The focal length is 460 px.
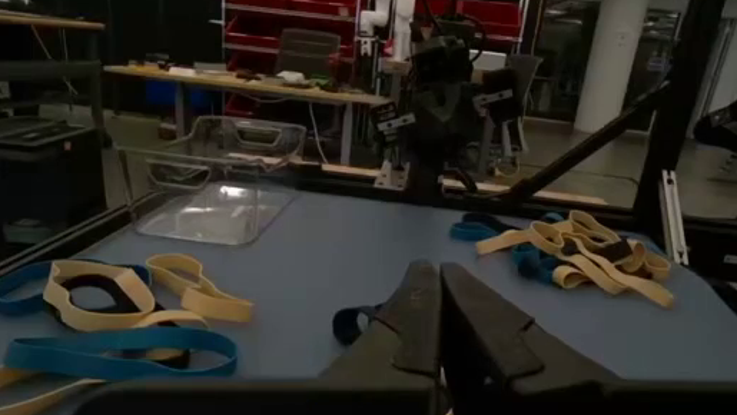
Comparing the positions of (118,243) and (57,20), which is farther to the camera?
(57,20)

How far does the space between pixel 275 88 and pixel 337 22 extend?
89.4 cm

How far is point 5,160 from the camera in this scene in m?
2.055

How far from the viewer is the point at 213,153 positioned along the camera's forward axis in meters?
0.766

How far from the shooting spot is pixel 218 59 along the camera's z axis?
3.916 meters

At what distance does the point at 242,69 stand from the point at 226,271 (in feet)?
10.893

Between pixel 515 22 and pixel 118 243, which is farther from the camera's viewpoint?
pixel 515 22

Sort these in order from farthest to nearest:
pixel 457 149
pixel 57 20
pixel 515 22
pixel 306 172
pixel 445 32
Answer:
pixel 515 22
pixel 57 20
pixel 306 172
pixel 457 149
pixel 445 32

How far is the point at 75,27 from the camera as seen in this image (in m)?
3.188

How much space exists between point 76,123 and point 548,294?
264.3cm

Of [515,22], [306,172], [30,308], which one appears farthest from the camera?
[515,22]

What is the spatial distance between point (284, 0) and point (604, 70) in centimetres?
298.6

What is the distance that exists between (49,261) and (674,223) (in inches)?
30.96

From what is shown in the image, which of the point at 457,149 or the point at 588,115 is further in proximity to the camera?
the point at 588,115

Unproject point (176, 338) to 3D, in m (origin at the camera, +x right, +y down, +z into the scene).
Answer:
(-0.140, 0.096, 0.349)

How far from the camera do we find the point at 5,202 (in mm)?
2152

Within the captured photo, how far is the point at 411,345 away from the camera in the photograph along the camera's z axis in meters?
0.066

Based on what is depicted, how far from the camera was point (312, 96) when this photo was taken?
2881 millimetres

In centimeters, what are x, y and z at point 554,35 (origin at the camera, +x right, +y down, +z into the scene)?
(177.8, -164.6, 428.3)

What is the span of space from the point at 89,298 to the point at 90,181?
231.8 centimetres

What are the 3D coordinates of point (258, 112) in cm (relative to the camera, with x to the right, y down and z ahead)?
(-77.3, -67.4, 334.4)

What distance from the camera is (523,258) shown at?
54.2 cm

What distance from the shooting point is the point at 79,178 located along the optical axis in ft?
7.662
